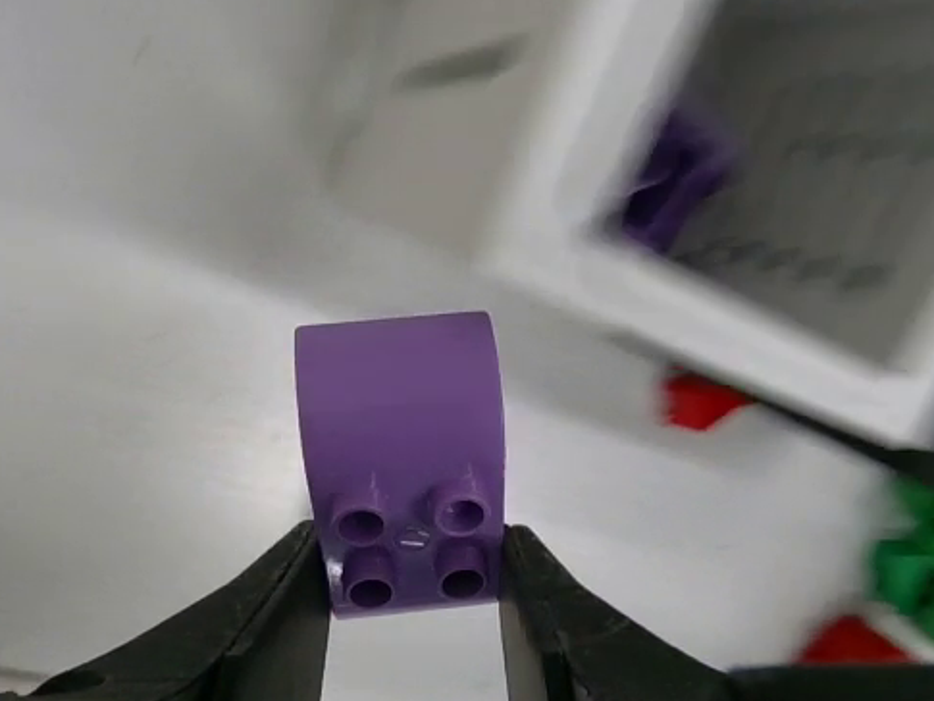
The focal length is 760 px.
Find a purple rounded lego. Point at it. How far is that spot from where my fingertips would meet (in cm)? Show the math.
Where the fingertips would meet: at (412, 539), depth ~ 14.9 cm
Purple rounded lego: at (395, 393), depth ~ 11.5 cm
Ahead = object depth - fingertip depth = 11.5 - 14.9 = -3.4 cm
Right of the fingertips ~ -0.1 cm
Down from the fingertips ~ -2.6 cm
Distance = sqrt(ahead**2 + right**2 + down**2) = sqrt((-3.4)**2 + (-0.1)**2 + (-2.6)**2) = 4.3 cm
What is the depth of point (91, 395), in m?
0.224
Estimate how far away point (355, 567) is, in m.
0.126
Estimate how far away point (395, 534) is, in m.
0.125
